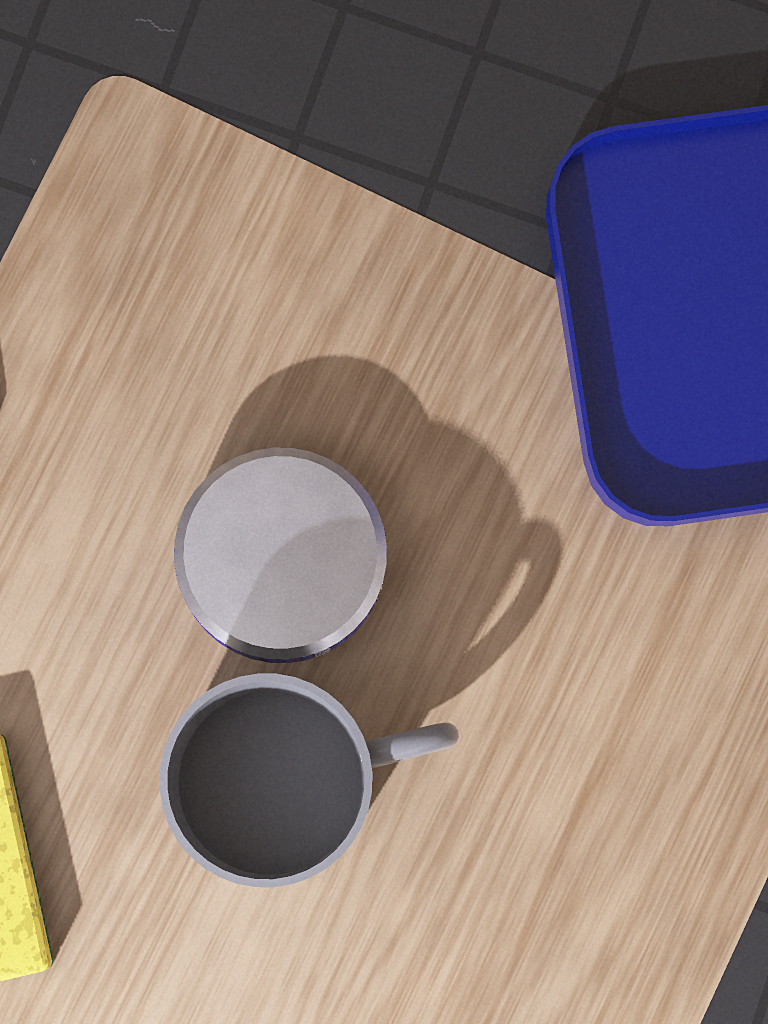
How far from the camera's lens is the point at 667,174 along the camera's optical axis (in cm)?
112.0

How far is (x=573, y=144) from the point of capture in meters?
1.12

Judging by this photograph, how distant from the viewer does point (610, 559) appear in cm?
110.4

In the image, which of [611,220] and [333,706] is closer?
[333,706]

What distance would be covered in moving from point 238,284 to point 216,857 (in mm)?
236

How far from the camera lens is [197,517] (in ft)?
3.50

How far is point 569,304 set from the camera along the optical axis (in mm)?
1096

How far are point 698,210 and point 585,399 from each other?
93 mm

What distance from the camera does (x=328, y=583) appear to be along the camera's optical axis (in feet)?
3.50

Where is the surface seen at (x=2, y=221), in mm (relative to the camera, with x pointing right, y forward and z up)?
(-159, 1115, 121)

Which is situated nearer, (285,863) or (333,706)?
(333,706)

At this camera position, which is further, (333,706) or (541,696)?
(541,696)

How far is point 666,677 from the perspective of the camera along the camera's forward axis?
1099 millimetres

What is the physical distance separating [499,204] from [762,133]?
114 millimetres

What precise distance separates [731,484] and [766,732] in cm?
10.3

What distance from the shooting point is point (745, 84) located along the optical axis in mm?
1129

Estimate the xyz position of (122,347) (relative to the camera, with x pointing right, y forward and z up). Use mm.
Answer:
(-108, 1110, 68)
